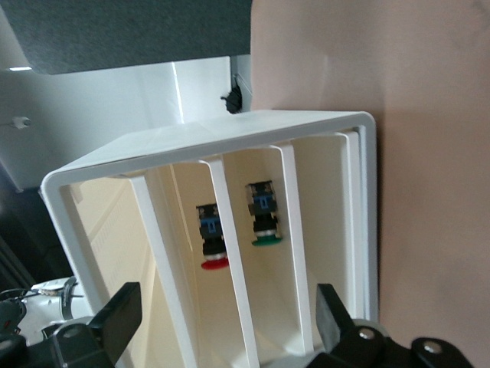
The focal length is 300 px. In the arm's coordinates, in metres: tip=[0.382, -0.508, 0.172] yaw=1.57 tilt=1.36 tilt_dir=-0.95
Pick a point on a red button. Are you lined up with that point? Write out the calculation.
Red button: at (212, 239)
Spot straight below the gripper: (485, 231)
Gap right in the image: about -0.147 m
Gap up in the image: about -0.118 m
Image right, in the arm's axes = (cos(yaw), sin(yaw)) = (cos(1.57), sin(1.57)) = (0.001, 1.000)
Image up, in the arm's axes = (-sin(yaw), cos(yaw)) = (-1.000, 0.001)
Move = gap right * image right + gap up * image up = -0.147 * (0.001, 1.000) + (-0.118) * (-1.000, 0.001) = (0.118, -0.147) m
Goal = tip + move = (0.382, -0.508) + (0.118, -0.147) = (0.500, -0.655) m
Length of the move = sqrt(0.118^2 + (-0.147)^2) = 0.189 m
Lined up (within 0.02 m)? 0.189 >= 0.02, so no
